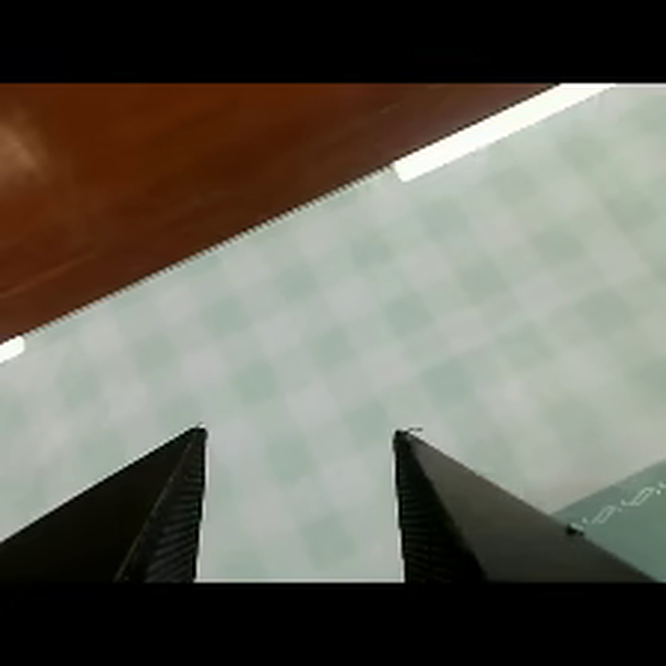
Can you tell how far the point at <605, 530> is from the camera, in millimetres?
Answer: 567 millimetres
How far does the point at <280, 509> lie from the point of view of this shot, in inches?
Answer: 23.9 inches
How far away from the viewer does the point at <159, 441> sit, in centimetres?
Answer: 64.1 centimetres
